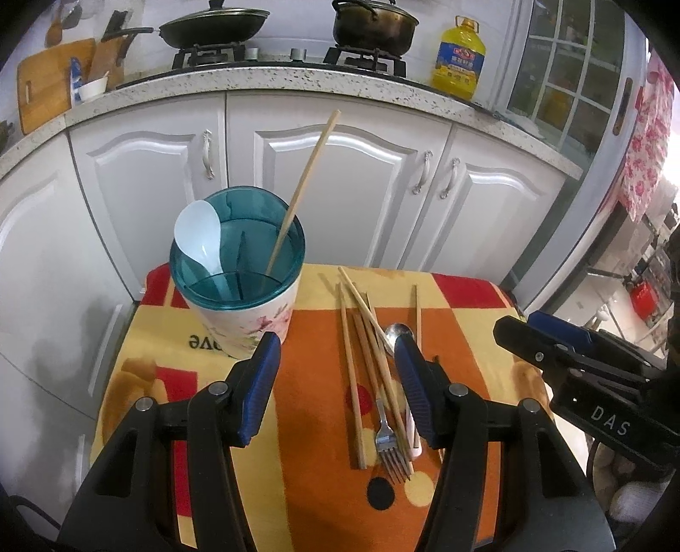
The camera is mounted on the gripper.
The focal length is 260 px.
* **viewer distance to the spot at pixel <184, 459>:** 175 mm.
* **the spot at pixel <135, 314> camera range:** 274 mm.
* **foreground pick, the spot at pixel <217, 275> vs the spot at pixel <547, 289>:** The spot at pixel <217, 275>.
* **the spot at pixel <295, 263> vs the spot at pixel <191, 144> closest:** The spot at pixel <295, 263>.
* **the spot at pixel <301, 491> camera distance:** 180 mm.
